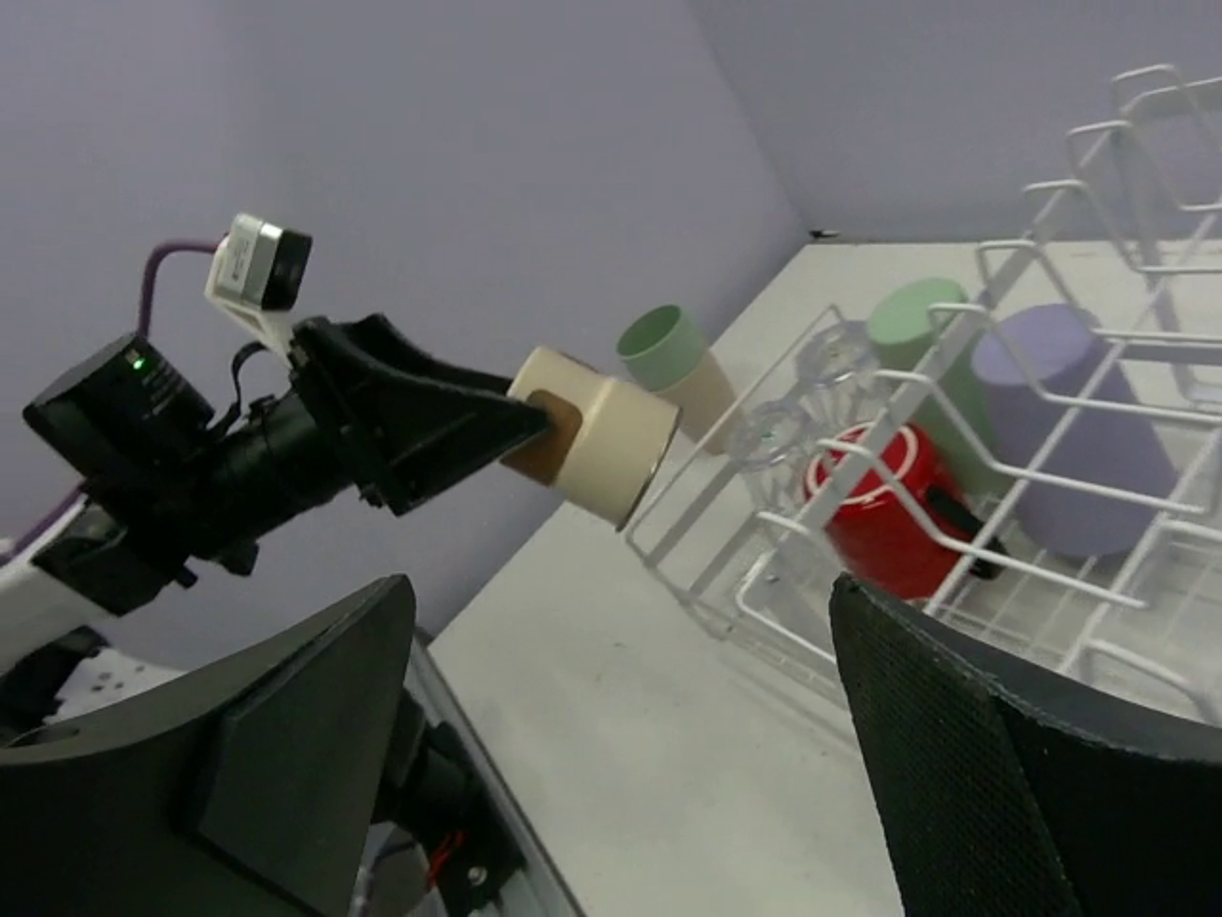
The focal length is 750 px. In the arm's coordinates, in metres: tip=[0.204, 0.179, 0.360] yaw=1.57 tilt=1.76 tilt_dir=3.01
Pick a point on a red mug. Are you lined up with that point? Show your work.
Red mug: pixel (884, 545)
Where the gripper would land if lowered vertically: below the image
Error right in the image: about 0.013 m
Error up in the image: about 0.222 m
Image right, in the arm's axes = (cos(yaw), sin(yaw)) = (cos(1.57), sin(1.57)) = (0.001, 1.000)
Image up, in the arm's axes = (-sin(yaw), cos(yaw)) = (-1.000, 0.001)
Move = error right * image right + error up * image up = 0.013 * (0.001, 1.000) + 0.222 * (-1.000, 0.001) = (-0.222, 0.013) m
New position = tip + move = (0.204, 0.179) + (-0.222, 0.013) = (-0.018, 0.192) m
Length of the move = sqrt((-0.222)^2 + 0.013^2) = 0.222 m
Lined up (within 0.02 m)? 0.222 >= 0.02, so no
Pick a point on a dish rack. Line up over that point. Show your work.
Dish rack: pixel (1131, 625)
Where the gripper would land if lowered vertically: below the image
Error right in the image: about 0.111 m
Error up in the image: about 0.178 m
Image right, in the arm's axes = (cos(yaw), sin(yaw)) = (cos(1.57), sin(1.57)) = (0.001, 1.000)
Image up, in the arm's axes = (-sin(yaw), cos(yaw)) = (-1.000, 0.001)
Move = error right * image right + error up * image up = 0.111 * (0.001, 1.000) + 0.178 * (-1.000, 0.001) = (-0.178, 0.111) m
New position = tip + move = (0.204, 0.179) + (-0.178, 0.111) = (0.026, 0.290) m
Length of the move = sqrt((-0.178)^2 + 0.111^2) = 0.210 m
Already lined up (within 0.02 m)? 0.210 >= 0.02, so no
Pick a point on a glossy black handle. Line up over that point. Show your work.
Glossy black handle: pixel (948, 507)
Where the gripper would land if lowered vertically: below the image
Error right in the image: about 0.055 m
Error up in the image: about 0.219 m
Image right, in the arm's axes = (cos(yaw), sin(yaw)) = (cos(1.57), sin(1.57)) = (0.001, 1.000)
Image up, in the arm's axes = (-sin(yaw), cos(yaw)) = (-1.000, 0.001)
Move = error right * image right + error up * image up = 0.055 * (0.001, 1.000) + 0.219 * (-1.000, 0.001) = (-0.219, 0.055) m
New position = tip + move = (0.204, 0.179) + (-0.219, 0.055) = (-0.015, 0.234) m
Length of the move = sqrt((-0.219)^2 + 0.055^2) = 0.226 m
Already lined up (within 0.02 m)? 0.226 >= 0.02, so no
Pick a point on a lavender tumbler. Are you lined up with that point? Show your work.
Lavender tumbler: pixel (1114, 449)
Where the gripper would land if lowered vertically: below the image
Error right in the image: about 0.139 m
Error up in the image: about 0.201 m
Image right, in the arm's axes = (cos(yaw), sin(yaw)) = (cos(1.57), sin(1.57)) = (0.001, 1.000)
Image up, in the arm's axes = (-sin(yaw), cos(yaw)) = (-1.000, 0.001)
Move = error right * image right + error up * image up = 0.139 * (0.001, 1.000) + 0.201 * (-1.000, 0.001) = (-0.201, 0.139) m
New position = tip + move = (0.204, 0.179) + (-0.201, 0.139) = (0.003, 0.318) m
Length of the move = sqrt((-0.201)^2 + 0.139^2) = 0.244 m
Lined up (within 0.02 m)? 0.244 >= 0.02, so no
